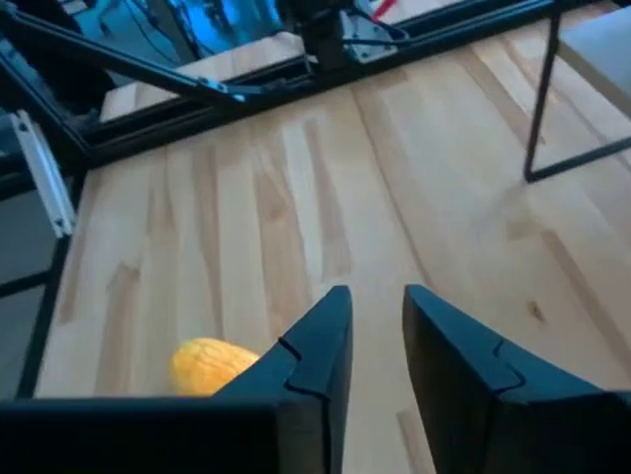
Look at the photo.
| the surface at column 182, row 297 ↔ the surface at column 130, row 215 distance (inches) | 6.1 |
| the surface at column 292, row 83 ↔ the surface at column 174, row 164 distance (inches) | 7.3 |
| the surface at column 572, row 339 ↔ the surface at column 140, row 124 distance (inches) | 22.7 |
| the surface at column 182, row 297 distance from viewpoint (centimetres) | 43.6 |
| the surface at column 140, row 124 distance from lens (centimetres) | 61.5 |
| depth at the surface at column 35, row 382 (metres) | 0.425 |
